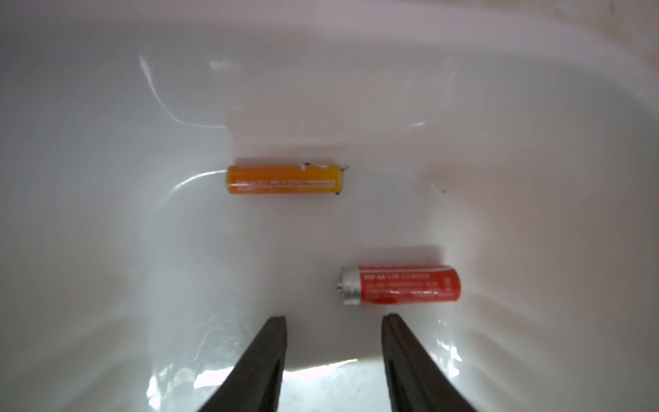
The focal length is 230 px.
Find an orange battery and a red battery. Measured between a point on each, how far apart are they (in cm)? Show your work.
Orange battery: pixel (283, 180), depth ~ 8.7 cm
Red battery: pixel (399, 285), depth ~ 9.3 cm
Offset across the image ~ 6.0 cm
Depth offset = 9.3 - 8.7 = 0.6 cm
Total distance = sqrt(offset across the image**2 + depth offset**2) = sqrt(6.0**2 + 0.6**2) = 6.0 cm
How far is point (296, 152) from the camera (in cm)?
9.3
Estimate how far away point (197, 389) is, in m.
0.096
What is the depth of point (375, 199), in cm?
9.8
